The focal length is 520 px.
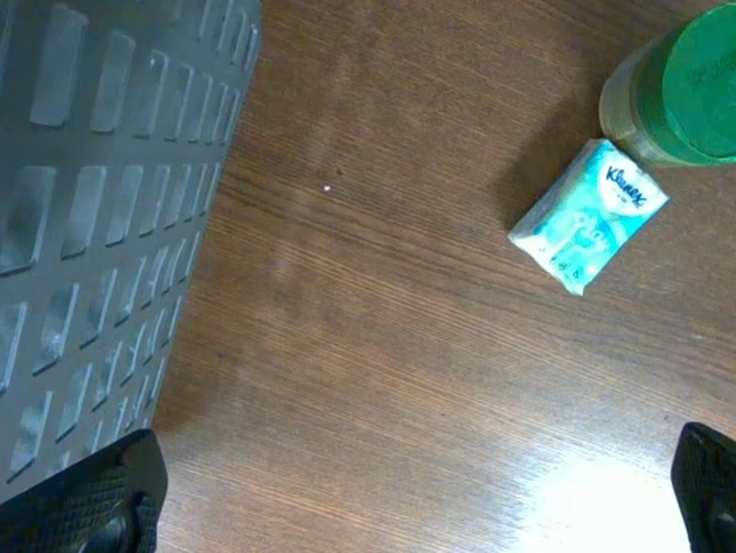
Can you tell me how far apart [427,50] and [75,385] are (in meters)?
0.238

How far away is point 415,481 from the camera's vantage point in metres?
0.342

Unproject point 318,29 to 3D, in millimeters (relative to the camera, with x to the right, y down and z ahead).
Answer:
(-28, -141, 298)

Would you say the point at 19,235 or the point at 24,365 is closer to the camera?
the point at 19,235

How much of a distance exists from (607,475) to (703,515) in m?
0.283

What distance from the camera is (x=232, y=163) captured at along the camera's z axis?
0.317 m

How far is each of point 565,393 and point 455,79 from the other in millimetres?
205

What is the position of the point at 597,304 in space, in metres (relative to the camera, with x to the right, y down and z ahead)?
(0.142, 0.017, 0.307)

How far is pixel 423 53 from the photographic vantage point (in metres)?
0.293

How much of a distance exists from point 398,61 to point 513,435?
0.791ft

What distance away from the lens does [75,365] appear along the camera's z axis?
182 mm

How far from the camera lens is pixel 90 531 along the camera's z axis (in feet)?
0.271

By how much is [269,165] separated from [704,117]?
22.9 centimetres

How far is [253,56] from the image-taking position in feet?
0.951

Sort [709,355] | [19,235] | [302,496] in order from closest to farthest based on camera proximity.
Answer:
[19,235] → [709,355] → [302,496]

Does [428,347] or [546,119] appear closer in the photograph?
[546,119]

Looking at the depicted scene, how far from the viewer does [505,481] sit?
33.5 cm

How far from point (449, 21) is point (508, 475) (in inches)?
11.14

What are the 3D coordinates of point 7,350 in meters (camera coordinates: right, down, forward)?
(-0.090, 0.019, 0.140)

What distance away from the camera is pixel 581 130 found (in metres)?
0.290

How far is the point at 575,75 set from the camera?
0.935 ft

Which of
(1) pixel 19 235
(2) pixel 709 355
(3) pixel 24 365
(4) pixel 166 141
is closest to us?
(1) pixel 19 235

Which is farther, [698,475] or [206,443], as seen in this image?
[206,443]
